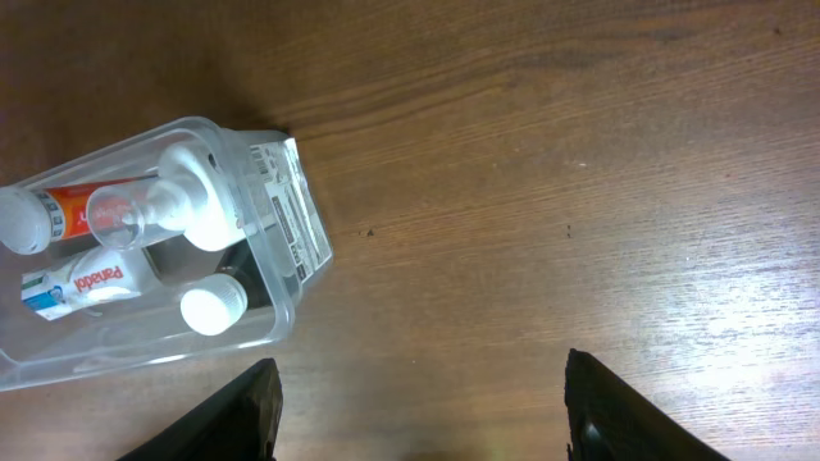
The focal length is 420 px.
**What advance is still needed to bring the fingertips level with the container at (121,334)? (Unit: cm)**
Around 25.2 centimetres.

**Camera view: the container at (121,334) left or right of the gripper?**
Left.

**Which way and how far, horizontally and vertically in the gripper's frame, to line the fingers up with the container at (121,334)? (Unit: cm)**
Left by 28.3 centimetres, down by 19.2 centimetres.

